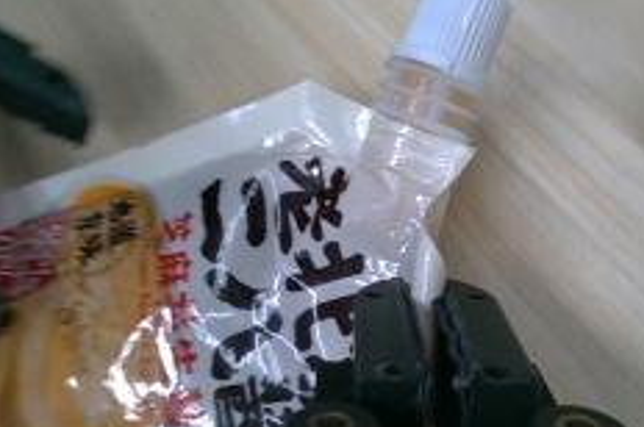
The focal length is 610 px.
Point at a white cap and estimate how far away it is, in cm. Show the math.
Pixel: (462, 15)
Endpoints: (417, 8), (495, 44)
Size in the image = √((495 − 417)² + (44 − 8)²) = 86 px
Physical size ≈ 1.7 cm
Distance from the camera = focal length × physical size ÷ size in the image = 610 × 1.7 ÷ 86 = 12.1 cm
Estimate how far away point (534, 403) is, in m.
0.07
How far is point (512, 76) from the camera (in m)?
0.14
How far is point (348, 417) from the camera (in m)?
0.07
